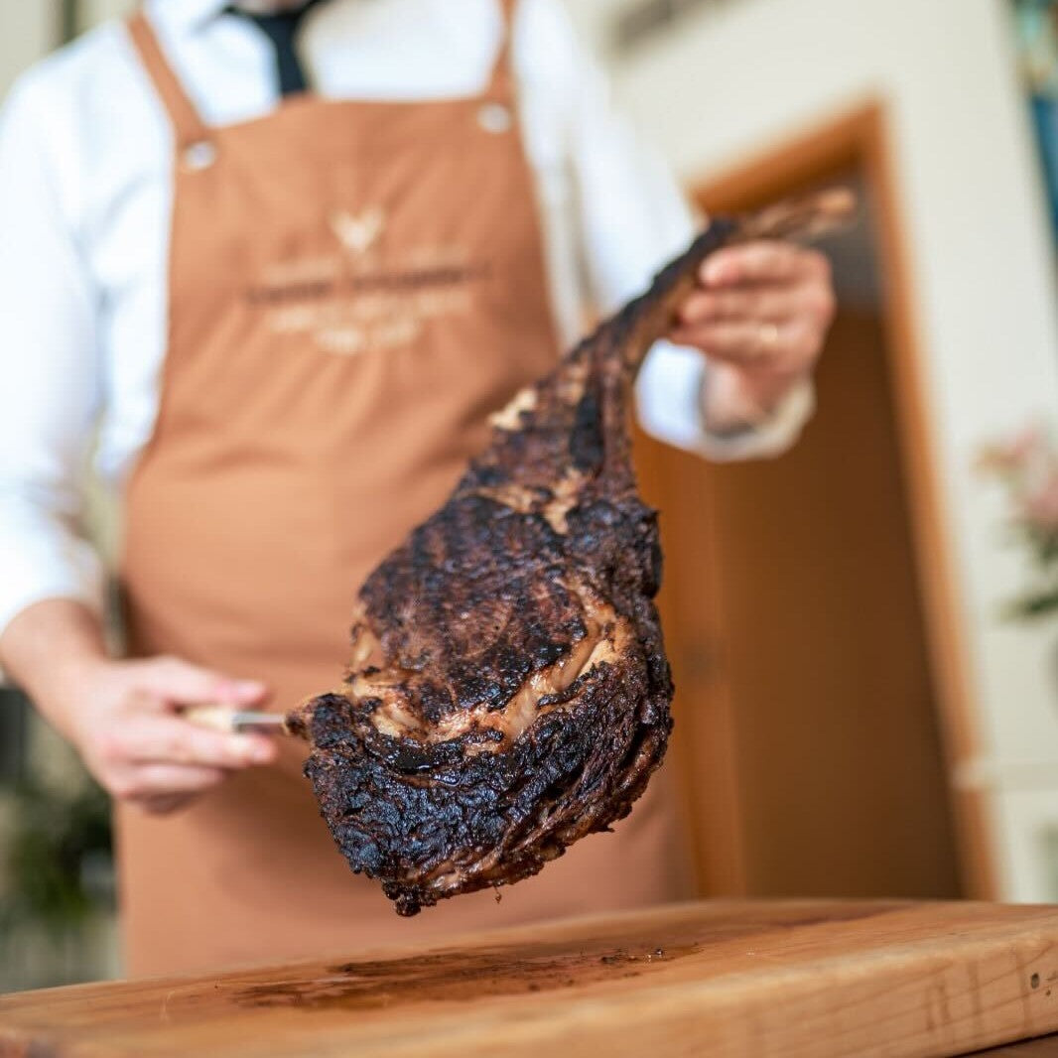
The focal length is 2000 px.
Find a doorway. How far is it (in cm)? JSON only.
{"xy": [819, 597], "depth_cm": 340.9}
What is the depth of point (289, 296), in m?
1.473
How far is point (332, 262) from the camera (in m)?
1.478
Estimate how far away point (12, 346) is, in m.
1.433
